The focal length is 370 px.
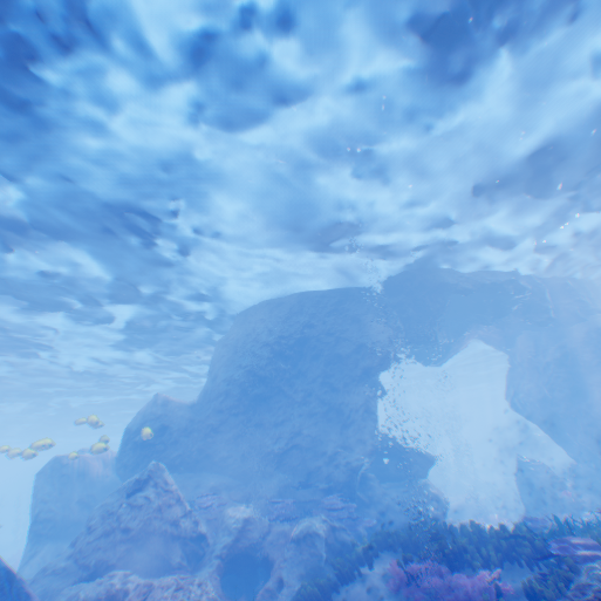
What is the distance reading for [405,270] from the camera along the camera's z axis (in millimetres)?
18821

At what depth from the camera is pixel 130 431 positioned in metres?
16.8

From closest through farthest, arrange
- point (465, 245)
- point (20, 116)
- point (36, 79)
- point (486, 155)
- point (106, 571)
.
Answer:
point (36, 79)
point (20, 116)
point (106, 571)
point (486, 155)
point (465, 245)

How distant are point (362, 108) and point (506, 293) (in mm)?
14067

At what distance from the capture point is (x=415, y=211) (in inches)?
571

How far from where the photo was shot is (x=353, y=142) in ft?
36.1

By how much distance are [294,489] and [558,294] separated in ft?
59.7

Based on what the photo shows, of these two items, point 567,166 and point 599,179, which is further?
point 599,179

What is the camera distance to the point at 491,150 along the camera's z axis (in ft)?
39.8

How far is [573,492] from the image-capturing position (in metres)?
19.9

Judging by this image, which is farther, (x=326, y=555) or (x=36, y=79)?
(x=326, y=555)

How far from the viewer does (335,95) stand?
954cm

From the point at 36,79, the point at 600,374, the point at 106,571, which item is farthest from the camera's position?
the point at 600,374

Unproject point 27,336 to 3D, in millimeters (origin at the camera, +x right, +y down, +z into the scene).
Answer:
(-14888, 2014, 19885)

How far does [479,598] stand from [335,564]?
373 cm

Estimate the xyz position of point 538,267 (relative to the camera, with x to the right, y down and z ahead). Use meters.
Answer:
(12.91, -1.73, 20.92)

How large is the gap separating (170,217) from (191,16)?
6.35 meters

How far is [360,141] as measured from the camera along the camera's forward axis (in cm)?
1099

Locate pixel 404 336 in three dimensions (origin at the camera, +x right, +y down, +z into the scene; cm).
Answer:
(560, 201, 2041)

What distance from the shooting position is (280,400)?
17.9m

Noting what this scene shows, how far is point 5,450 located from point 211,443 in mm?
8963

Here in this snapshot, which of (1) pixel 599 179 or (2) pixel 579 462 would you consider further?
(2) pixel 579 462

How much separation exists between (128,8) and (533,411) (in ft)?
87.9
